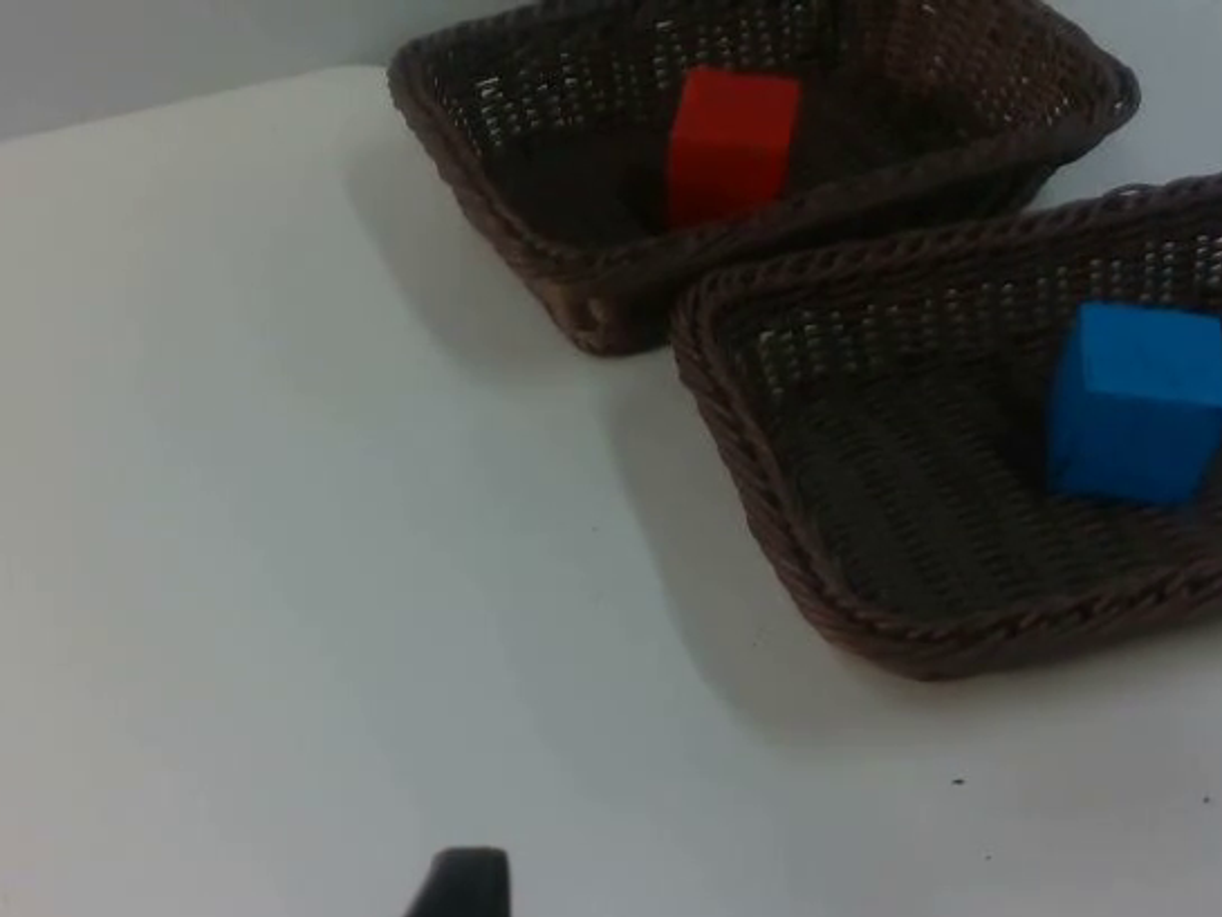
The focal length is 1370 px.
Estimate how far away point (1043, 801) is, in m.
0.443
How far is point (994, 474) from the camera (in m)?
0.518
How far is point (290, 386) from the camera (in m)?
0.576
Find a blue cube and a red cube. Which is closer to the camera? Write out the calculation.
Blue cube: pixel (1144, 402), depth: about 47.0 cm
Red cube: pixel (734, 124), depth: about 57.4 cm
Comparison: 47.0 < 57.4
Answer: blue cube
